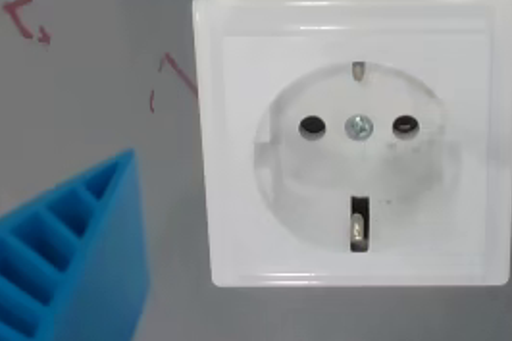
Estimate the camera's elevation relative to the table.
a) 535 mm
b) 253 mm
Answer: b
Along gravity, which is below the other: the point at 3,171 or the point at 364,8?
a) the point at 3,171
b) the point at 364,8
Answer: a
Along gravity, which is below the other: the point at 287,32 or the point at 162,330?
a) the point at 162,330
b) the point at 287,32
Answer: a
